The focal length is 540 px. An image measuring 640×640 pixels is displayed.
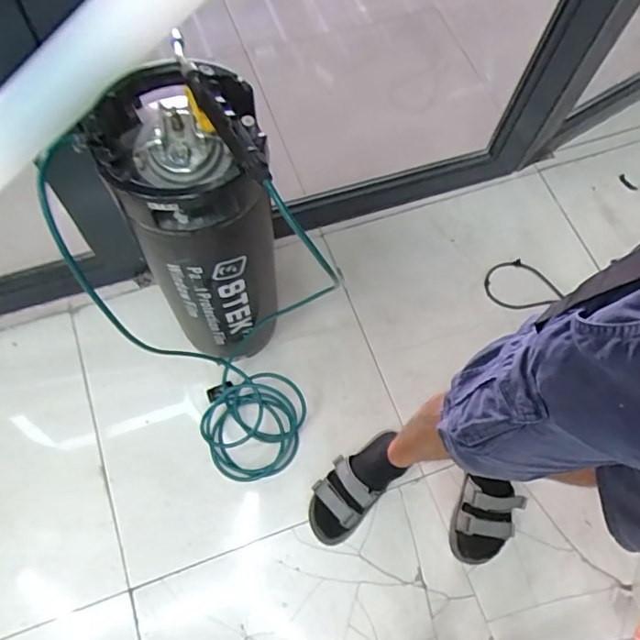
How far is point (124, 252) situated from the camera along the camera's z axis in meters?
1.18

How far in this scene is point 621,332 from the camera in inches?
15.44

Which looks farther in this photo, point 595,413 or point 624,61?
point 624,61

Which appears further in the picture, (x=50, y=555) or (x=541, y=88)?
(x=541, y=88)

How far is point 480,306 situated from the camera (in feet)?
4.18

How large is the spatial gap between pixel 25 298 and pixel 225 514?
63.3 cm

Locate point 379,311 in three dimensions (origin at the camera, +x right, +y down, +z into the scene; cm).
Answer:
(13.9, -2.0, 127.5)

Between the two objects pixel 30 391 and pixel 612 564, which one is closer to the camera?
pixel 612 564

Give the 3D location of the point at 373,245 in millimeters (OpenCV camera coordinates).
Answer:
(133, -185, 1347)

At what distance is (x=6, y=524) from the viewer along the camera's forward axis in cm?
104.1

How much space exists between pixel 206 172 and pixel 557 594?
0.98 meters

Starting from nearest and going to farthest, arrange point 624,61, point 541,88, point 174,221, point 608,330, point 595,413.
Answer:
point 608,330 < point 595,413 < point 174,221 < point 541,88 < point 624,61

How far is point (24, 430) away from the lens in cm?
113.2

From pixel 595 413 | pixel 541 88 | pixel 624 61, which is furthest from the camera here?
pixel 624 61

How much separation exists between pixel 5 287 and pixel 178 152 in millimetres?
705

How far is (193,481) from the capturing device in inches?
43.41

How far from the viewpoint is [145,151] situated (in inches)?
26.13

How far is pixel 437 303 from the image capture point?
50.62 inches

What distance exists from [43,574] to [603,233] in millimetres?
1427

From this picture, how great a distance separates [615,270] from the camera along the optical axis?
0.45 m

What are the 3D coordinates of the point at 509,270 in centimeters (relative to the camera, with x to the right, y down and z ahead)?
(45.4, -11.8, 130.5)

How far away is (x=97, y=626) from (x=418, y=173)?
3.784ft

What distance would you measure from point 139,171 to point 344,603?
83.6cm
